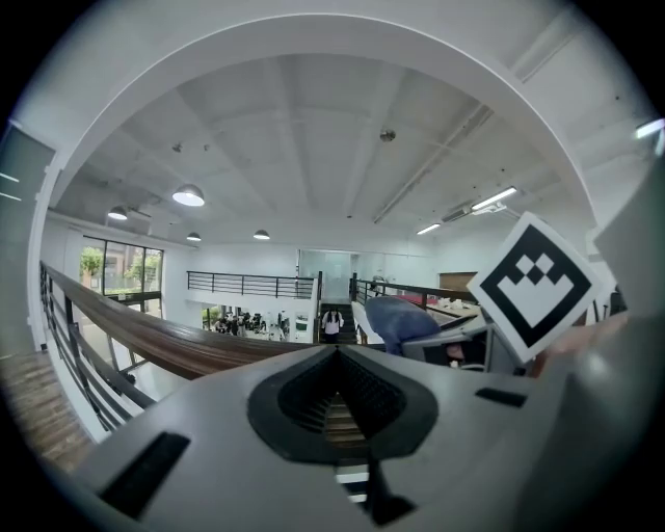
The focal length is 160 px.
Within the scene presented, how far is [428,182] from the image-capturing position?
10.636ft

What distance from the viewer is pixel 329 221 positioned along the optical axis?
6.378 m

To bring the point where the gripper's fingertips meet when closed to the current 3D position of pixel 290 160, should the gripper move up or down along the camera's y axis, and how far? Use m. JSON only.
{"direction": "up", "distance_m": 2.533}

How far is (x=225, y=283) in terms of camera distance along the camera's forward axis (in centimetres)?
606.0

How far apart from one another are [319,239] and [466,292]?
5.739 metres

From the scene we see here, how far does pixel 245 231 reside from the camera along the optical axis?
603.3 cm

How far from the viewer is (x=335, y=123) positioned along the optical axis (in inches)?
84.83

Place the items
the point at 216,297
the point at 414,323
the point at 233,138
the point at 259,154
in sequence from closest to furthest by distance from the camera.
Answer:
the point at 414,323
the point at 233,138
the point at 259,154
the point at 216,297

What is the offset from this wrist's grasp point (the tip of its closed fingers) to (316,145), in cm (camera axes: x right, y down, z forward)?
(-41.4, -255.4, 263.3)

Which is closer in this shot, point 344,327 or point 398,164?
point 398,164

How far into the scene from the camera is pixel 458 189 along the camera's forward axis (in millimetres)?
3195

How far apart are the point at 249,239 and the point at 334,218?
3638 mm

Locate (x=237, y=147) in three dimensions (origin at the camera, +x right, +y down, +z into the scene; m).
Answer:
(-2.051, -2.516, 2.475)

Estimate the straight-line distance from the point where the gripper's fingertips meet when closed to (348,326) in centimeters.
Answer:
555.3

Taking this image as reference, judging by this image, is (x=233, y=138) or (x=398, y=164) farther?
(x=398, y=164)

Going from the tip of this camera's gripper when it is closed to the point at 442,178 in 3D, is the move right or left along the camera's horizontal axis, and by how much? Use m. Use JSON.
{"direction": "right", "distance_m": 2.453}

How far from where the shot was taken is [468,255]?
4.625 meters

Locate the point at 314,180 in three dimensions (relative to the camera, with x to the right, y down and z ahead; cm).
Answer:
(-60.2, -241.6, 399.1)

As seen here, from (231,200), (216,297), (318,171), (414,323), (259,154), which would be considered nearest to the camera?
(414,323)

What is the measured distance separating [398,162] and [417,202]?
175.8cm

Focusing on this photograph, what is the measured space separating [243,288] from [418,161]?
731.9 cm

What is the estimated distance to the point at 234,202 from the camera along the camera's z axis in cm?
468.6

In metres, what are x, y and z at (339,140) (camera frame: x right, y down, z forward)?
(0.059, -2.488, 2.590)

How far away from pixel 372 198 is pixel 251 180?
369.1 centimetres

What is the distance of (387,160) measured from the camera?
2980 millimetres

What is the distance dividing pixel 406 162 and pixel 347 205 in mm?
2687
